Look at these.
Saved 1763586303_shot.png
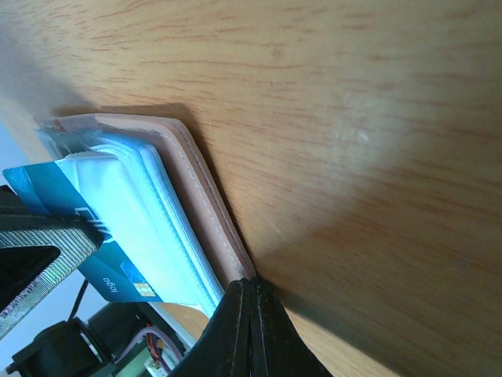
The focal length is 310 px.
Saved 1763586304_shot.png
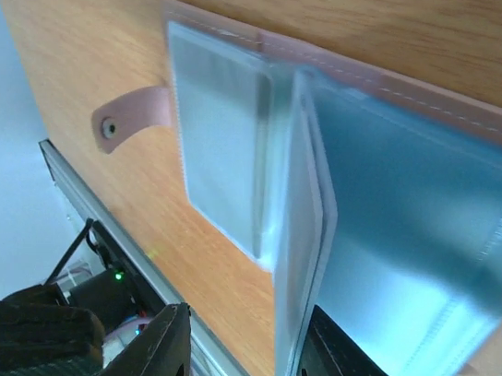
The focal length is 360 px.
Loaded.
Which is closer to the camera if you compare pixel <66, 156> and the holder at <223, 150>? holder at <223, 150>
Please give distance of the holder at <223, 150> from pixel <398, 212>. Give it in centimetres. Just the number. 7.4
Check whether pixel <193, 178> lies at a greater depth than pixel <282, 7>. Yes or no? Yes
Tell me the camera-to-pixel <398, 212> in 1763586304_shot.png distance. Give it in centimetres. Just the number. 9.6
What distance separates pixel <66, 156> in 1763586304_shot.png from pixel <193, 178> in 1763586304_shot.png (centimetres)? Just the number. 35.0
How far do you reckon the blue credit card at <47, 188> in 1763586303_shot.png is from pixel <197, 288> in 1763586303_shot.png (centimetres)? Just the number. 7.0
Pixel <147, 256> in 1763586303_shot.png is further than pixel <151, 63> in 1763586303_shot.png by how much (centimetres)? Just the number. 4.9
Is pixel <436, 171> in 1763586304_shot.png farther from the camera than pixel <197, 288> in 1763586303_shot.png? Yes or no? No
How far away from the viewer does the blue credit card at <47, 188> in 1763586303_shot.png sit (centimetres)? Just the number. 11.8
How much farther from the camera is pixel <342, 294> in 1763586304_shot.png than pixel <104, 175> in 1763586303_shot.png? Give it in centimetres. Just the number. 3.2
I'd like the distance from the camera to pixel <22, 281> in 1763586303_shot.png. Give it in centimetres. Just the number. 13.4
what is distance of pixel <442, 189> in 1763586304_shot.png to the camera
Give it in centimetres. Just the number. 8.4
